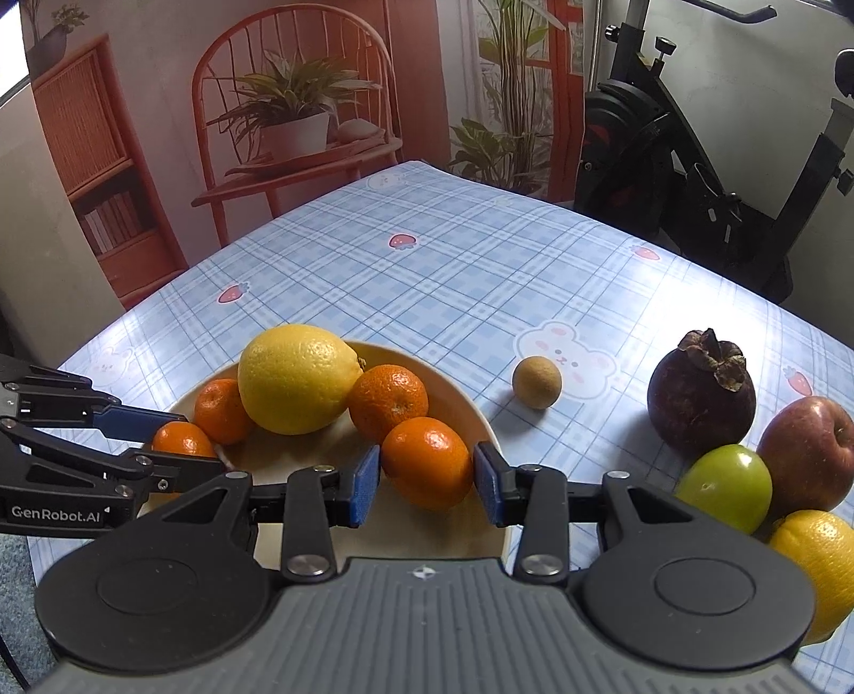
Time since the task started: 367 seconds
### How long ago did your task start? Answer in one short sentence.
The task started 367 seconds ago.

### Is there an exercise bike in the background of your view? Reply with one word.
Yes

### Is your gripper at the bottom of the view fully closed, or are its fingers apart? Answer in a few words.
Apart, around an orange fruit

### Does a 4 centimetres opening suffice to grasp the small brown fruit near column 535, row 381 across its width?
Yes.

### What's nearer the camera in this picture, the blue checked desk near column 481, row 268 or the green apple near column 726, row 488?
The green apple.

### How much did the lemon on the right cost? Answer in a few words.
I can't tell from a photo

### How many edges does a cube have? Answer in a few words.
Twelve edges

